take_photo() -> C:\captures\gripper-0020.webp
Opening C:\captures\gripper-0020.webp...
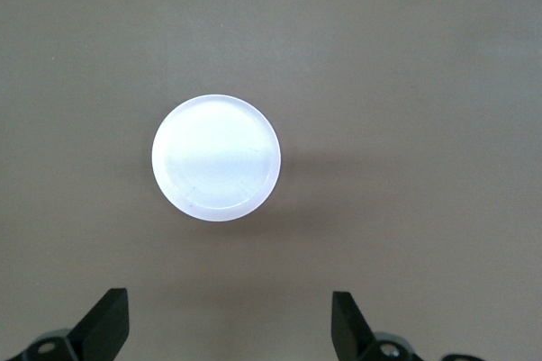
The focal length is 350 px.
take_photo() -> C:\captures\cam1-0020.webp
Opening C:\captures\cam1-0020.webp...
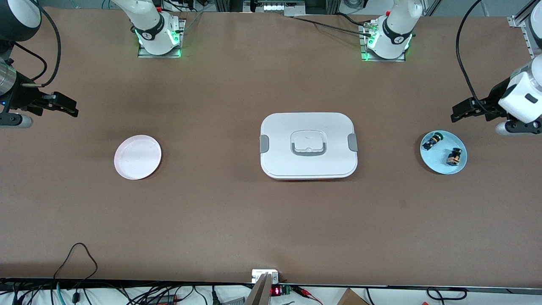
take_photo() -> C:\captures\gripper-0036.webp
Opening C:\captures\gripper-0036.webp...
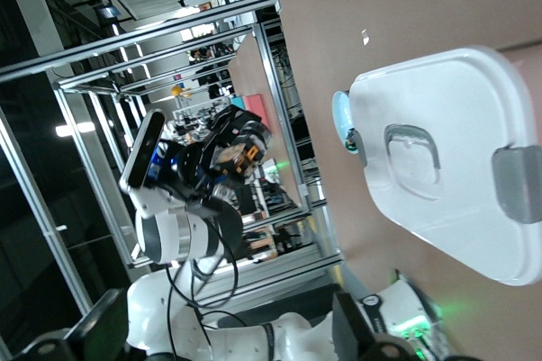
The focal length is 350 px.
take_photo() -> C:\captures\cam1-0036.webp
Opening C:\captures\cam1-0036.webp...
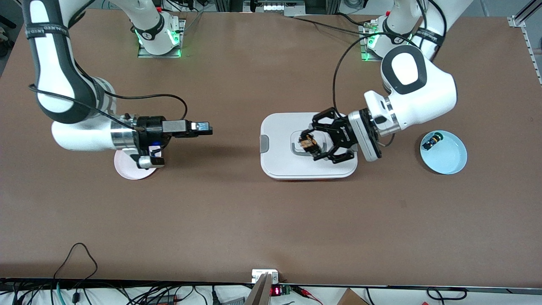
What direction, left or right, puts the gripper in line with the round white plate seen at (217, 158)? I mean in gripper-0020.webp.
left
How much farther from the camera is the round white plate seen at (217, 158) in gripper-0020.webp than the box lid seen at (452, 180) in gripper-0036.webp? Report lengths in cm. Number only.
15.0
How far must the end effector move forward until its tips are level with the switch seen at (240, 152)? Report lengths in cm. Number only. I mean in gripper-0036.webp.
33.6
